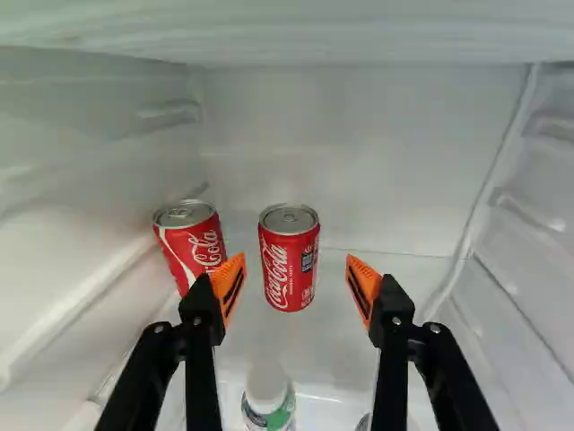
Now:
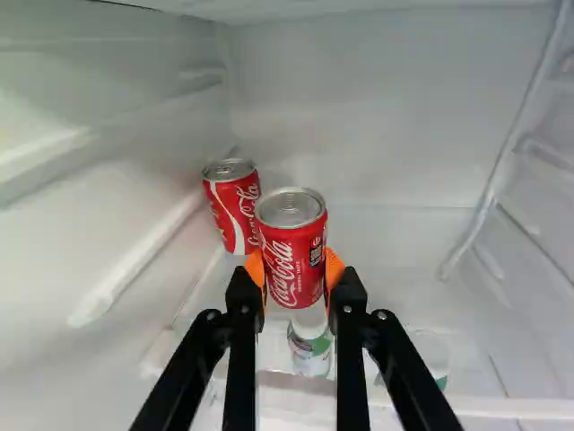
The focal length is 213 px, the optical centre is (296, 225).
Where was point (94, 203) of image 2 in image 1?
[2, 261]
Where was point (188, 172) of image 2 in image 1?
[140, 214]
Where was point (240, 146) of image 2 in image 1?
[212, 183]
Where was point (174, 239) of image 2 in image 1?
[111, 291]
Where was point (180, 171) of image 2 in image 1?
[129, 213]
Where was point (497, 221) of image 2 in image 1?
[474, 273]
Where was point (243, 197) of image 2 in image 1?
[197, 244]
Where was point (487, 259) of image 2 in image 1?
[466, 313]
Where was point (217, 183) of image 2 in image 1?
[167, 230]
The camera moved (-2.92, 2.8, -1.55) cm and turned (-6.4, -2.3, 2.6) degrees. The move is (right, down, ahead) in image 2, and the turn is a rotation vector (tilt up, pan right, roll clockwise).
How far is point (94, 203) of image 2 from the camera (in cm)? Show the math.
In image 1: (2, 261)
Lens distortion: too large to triangulate
Estimated depth ≈ 13.2 cm
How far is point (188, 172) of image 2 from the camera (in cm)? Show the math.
In image 1: (140, 214)
Lens distortion: small
Corrected for the turn = (140, 214) rotated by (6.4, 2.3, -2.6) degrees = (150, 197)
Disparity in x = 150 − 188 = -38 px
Pixels from centre = 150 − 296 = -146 px
Depth = (focal length × move right − pixels from centre × move ahead) / disparity = (213 × (-2.92) − (-146) × (-1.55)) / (-38) = (-621.96 − 226.3) / (-38) = -848.26 / (-38) = 22.3 cm
